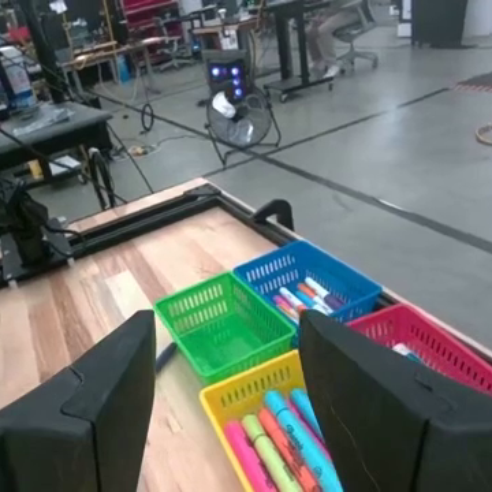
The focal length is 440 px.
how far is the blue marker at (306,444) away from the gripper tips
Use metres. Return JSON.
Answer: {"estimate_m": 0.313}
